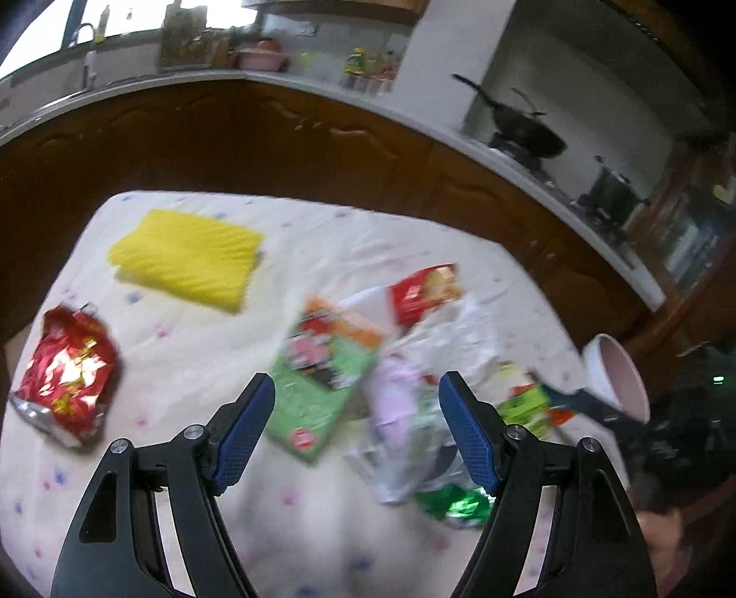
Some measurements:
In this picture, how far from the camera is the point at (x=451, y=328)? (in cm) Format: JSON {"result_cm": 17.0}
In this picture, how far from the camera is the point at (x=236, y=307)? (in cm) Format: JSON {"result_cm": 21.5}
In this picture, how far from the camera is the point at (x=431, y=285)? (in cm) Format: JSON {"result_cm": 23.7}
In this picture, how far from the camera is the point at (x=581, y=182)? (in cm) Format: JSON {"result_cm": 86.6}
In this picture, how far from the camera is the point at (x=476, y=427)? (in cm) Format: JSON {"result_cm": 7.7}
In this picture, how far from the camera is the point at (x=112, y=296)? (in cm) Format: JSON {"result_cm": 17.7}
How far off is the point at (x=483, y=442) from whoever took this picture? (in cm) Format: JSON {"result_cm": 7.1}
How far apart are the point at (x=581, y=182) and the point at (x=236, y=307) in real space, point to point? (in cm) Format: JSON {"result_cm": 137.8}
